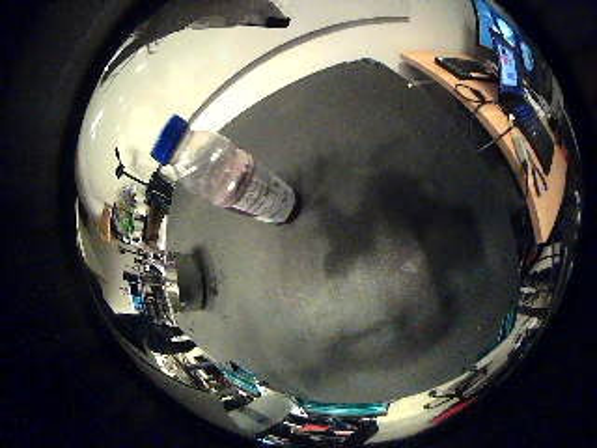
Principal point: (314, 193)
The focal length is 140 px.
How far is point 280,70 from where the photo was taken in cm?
44.0

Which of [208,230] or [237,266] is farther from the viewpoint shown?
[208,230]

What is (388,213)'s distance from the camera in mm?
183

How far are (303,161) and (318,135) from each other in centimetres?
6.8

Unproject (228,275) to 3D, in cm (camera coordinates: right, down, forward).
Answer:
(-20.2, 18.4, 22.3)

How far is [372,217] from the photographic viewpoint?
0.189 meters

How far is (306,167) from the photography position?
0.868ft

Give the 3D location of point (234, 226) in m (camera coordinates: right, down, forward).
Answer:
(-0.203, 0.089, 0.270)

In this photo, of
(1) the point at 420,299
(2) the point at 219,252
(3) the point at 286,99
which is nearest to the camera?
(1) the point at 420,299

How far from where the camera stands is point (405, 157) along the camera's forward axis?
207mm

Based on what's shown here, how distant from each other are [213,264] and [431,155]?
50.0cm

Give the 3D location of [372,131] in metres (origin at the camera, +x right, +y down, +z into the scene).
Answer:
(0.087, -0.104, 0.251)

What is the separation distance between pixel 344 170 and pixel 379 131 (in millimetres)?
104

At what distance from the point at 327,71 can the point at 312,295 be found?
2.101 ft

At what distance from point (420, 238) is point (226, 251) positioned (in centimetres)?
35.9

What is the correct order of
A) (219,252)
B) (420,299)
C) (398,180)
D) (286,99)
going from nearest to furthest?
(420,299) → (398,180) → (219,252) → (286,99)

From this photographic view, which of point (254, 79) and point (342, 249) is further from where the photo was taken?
point (254, 79)

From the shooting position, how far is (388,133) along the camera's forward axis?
23.7 cm

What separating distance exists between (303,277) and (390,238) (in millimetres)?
136

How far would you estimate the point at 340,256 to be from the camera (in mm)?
180

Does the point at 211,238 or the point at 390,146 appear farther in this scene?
the point at 211,238

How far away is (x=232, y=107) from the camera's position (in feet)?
1.712

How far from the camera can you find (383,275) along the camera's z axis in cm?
15.2
